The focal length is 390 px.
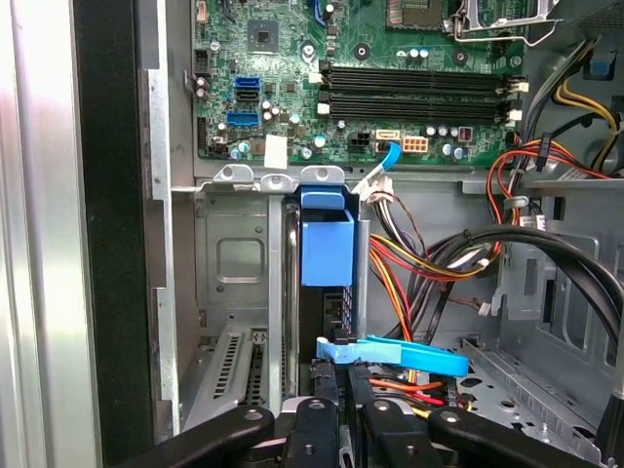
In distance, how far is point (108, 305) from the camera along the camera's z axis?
134 mm

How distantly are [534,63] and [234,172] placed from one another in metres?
0.284

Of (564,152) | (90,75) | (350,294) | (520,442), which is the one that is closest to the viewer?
(520,442)

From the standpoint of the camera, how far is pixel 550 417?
216 mm

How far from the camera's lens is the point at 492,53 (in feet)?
0.951

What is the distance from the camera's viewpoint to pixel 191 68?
27.0 cm

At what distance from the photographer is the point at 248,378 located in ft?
0.759

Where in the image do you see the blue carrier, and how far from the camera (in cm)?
(326,244), 15.6 cm

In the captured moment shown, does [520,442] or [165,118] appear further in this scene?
[165,118]

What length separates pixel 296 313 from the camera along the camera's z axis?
0.164 metres

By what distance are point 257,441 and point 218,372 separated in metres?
0.147

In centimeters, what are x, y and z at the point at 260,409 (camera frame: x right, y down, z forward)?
(-1.4, 4.8, 10.8)

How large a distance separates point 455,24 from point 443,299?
0.697 ft

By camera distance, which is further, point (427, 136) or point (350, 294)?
point (427, 136)

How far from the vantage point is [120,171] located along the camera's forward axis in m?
0.129

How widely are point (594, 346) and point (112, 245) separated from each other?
26.3cm

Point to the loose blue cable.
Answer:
(400, 352)

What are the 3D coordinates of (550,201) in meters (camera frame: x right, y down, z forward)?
(0.165, -0.026, 0.265)

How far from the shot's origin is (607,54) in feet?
1.009

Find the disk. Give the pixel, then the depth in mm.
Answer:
[314,322], 165 mm
